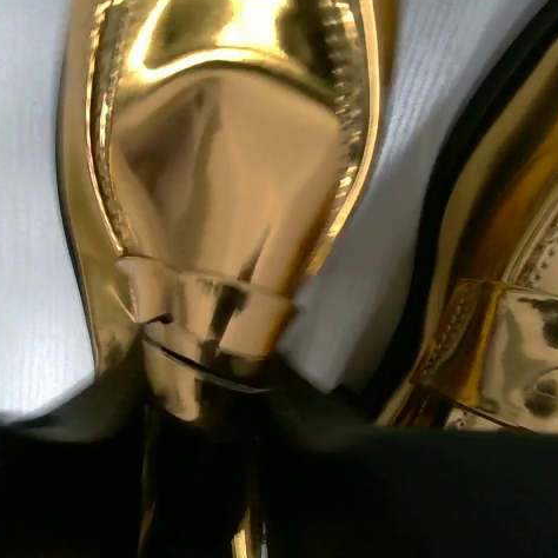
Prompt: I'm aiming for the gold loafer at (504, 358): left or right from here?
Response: right

